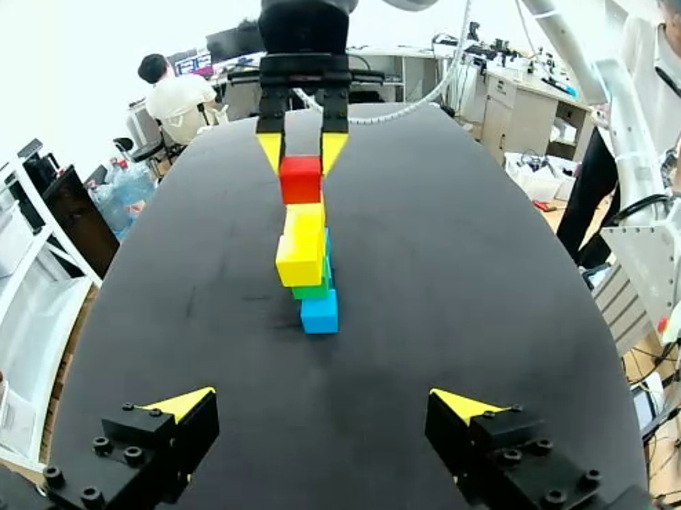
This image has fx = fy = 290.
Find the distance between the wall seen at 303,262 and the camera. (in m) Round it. 0.21
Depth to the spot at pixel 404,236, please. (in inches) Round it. 14
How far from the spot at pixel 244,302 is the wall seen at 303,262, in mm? 122
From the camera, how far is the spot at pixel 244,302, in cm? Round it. 29
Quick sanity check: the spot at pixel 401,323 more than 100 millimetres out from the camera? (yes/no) Yes
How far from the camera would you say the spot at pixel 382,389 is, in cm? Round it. 22
